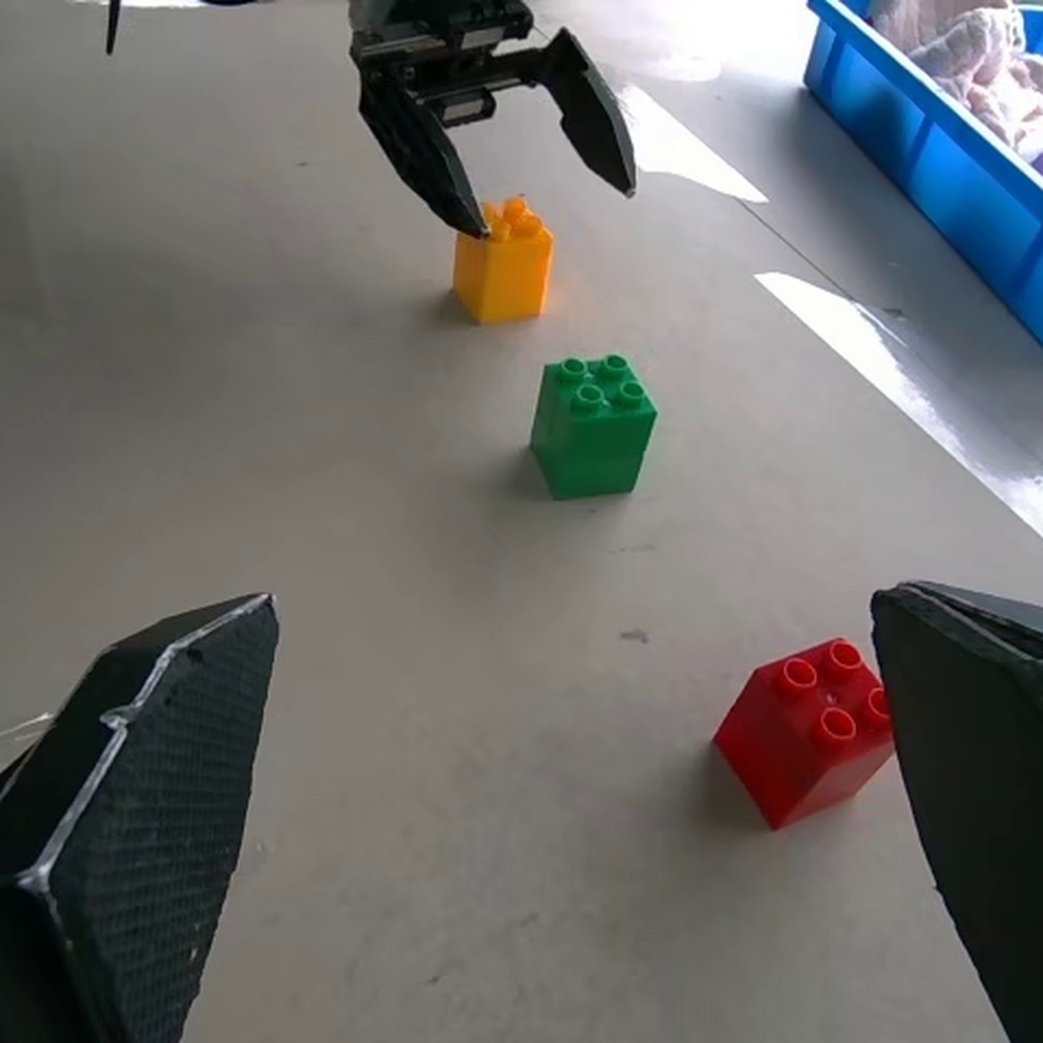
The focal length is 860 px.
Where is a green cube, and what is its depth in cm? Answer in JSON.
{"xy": [593, 425], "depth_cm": 27.8}
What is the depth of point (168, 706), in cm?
7.4
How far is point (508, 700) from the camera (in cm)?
24.3
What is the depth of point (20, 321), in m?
0.329
